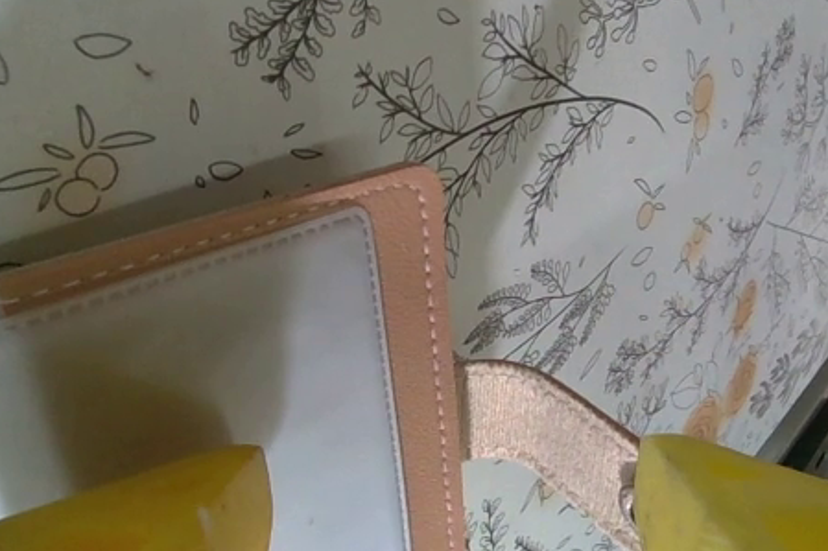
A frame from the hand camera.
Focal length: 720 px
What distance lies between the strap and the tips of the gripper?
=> ~3.8 centimeters
